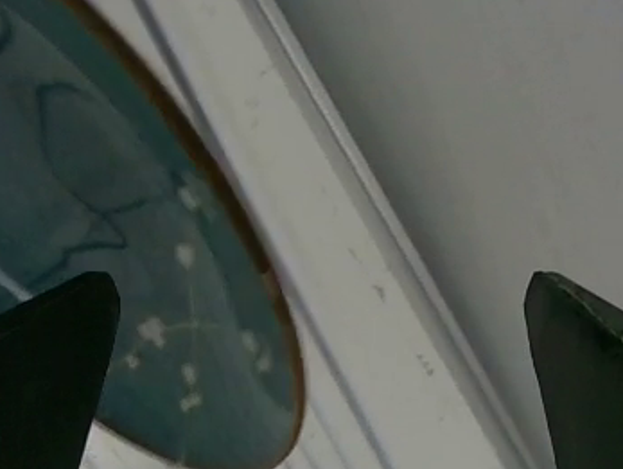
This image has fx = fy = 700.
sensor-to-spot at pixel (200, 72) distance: 375 millimetres
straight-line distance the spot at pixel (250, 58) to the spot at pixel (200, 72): 33 millimetres
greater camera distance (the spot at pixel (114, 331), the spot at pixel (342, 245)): the spot at pixel (342, 245)
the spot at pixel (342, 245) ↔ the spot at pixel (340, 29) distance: 135 millimetres
